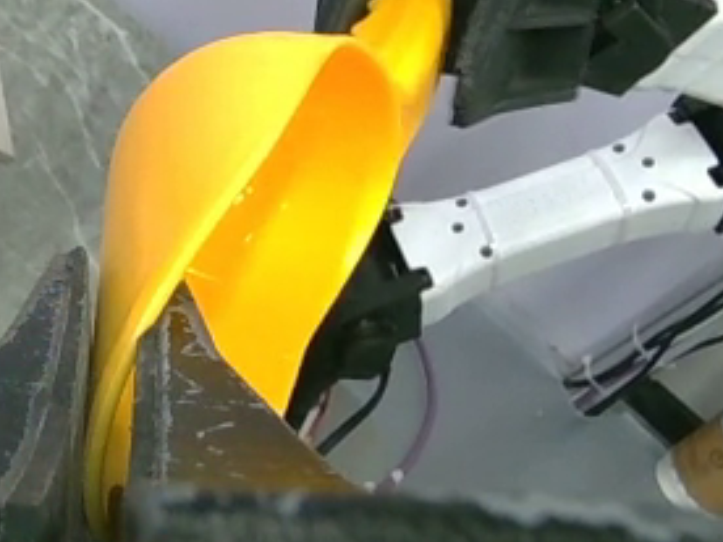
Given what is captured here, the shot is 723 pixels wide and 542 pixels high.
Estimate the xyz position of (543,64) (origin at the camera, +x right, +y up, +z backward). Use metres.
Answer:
(0.053, 0.061, -0.312)

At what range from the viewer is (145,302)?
4.65 inches

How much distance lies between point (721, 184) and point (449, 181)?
0.33 meters

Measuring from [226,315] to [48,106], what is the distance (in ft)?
1.98

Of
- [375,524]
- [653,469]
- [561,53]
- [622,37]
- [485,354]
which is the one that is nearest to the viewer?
[375,524]

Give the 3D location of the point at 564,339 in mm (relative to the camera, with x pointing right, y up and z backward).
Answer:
(178, -59, -982)

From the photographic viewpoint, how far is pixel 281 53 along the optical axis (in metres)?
0.16

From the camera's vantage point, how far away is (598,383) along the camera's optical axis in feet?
3.16

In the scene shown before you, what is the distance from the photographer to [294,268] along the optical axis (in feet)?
0.64

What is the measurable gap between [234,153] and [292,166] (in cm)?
6.0

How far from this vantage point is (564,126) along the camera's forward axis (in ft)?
2.88

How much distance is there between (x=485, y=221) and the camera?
631 millimetres

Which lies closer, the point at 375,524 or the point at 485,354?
the point at 375,524

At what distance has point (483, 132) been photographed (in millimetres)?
900

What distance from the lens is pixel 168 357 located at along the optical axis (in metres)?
0.10

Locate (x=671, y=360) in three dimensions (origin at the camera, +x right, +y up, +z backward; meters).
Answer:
(0.254, -0.072, -0.930)

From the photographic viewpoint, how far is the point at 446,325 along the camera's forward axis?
2.964 ft

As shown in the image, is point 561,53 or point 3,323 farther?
point 3,323

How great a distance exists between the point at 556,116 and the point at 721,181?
262 mm

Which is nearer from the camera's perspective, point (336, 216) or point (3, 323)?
point (336, 216)

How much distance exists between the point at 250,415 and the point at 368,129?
0.12 meters

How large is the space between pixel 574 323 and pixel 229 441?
0.91 meters

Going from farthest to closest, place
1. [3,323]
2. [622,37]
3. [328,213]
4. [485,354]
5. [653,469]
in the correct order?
[653,469] > [485,354] > [3,323] > [622,37] > [328,213]
